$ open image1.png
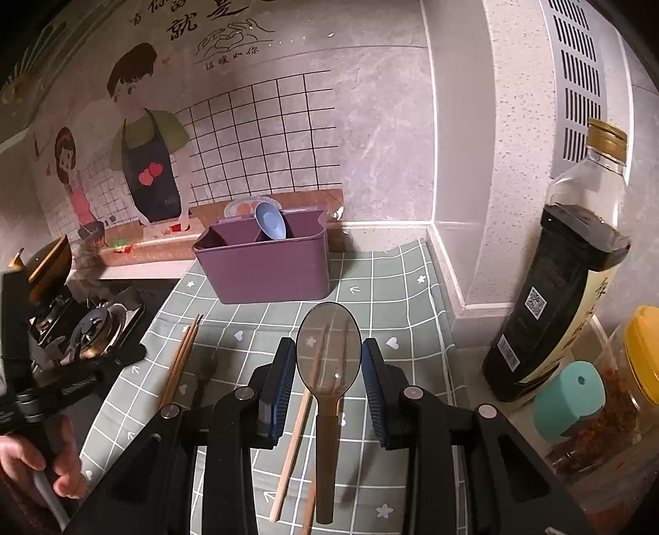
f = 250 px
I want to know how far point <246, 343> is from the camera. Point <246, 343> sits about 12.3 in away.
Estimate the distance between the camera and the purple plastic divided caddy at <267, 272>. Roughly 13.2 in from the viewpoint.
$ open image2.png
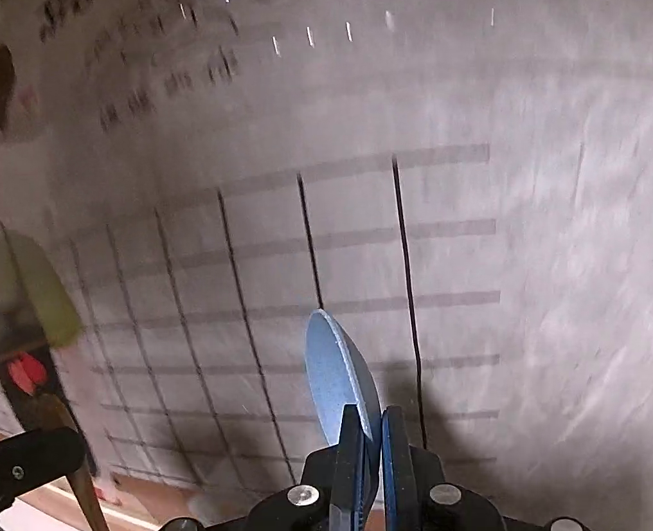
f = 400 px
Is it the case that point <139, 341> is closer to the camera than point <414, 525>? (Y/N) N
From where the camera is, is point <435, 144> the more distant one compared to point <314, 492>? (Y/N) Y
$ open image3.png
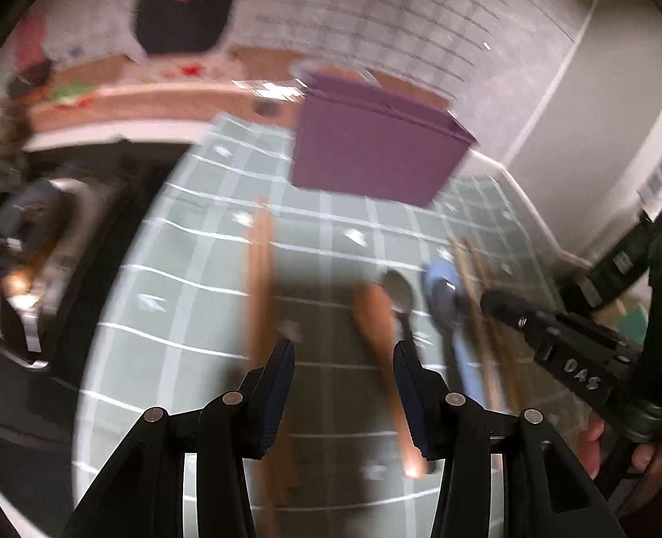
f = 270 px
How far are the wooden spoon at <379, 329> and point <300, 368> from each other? 2.5 in or so.
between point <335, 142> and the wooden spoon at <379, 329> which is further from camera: Probably point <335, 142>.
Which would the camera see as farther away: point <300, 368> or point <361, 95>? Point <361, 95> is deeper.
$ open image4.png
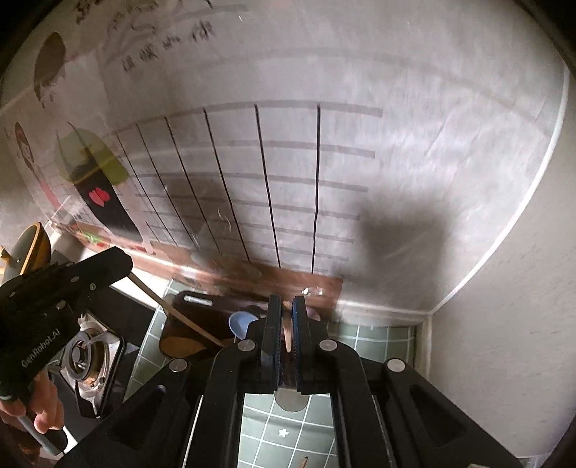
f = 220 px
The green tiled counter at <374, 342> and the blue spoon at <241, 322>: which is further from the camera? The green tiled counter is further.
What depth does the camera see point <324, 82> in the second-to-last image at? It's roughly 9.6 in from the lens.
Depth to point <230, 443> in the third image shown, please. Maybe 2.2 in.
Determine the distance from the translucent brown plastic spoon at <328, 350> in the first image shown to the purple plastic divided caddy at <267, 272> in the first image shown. Around 8.7 in.
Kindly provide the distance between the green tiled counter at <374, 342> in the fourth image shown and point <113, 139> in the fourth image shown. Estimated: 17.5 in.
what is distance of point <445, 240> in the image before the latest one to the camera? I'd estimate 11.4 in.
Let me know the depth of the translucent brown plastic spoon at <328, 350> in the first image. Depth: 5.3 in.
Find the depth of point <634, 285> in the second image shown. 5.4 in.
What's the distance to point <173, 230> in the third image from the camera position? 7.7 in or so.
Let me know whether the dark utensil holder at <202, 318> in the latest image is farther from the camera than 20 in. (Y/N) N
